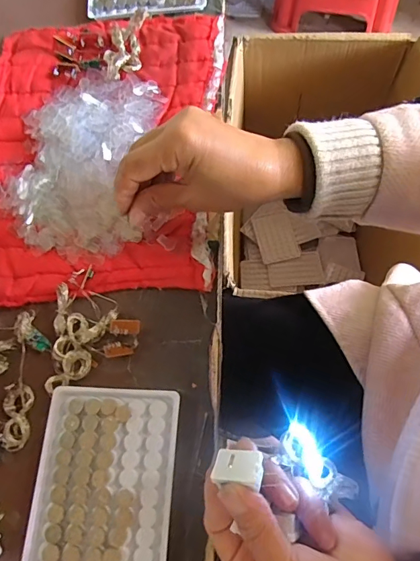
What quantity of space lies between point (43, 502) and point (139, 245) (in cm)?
20.1

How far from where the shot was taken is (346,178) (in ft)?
1.002

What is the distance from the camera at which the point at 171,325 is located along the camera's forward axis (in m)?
0.351

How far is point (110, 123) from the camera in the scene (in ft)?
1.317

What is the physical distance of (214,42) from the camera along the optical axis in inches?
17.36

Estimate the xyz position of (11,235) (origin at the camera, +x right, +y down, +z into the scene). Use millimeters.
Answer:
(-172, -40, 379)

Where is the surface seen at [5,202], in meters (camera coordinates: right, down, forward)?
(-0.184, -0.070, 0.390)

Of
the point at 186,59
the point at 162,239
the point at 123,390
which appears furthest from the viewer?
the point at 186,59

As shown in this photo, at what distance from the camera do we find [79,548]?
29.4 centimetres

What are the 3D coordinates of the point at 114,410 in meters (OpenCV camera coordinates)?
(-0.070, 0.095, 0.322)

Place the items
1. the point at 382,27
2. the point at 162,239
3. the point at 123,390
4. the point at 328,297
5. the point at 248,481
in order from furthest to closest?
the point at 382,27, the point at 328,297, the point at 162,239, the point at 123,390, the point at 248,481

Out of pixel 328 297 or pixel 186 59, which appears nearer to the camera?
pixel 186 59

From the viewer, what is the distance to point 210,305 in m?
0.354

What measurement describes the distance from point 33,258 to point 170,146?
169 mm

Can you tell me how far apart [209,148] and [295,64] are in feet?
1.999

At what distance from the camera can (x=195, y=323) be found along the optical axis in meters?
0.351

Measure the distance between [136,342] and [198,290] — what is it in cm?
6.5

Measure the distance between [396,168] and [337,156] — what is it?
4.6 centimetres

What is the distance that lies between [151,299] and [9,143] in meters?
0.211

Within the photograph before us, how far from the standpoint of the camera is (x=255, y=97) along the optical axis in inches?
33.73

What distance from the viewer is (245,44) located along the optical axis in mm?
738

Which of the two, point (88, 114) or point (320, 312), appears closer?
point (88, 114)

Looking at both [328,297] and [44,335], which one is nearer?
[44,335]
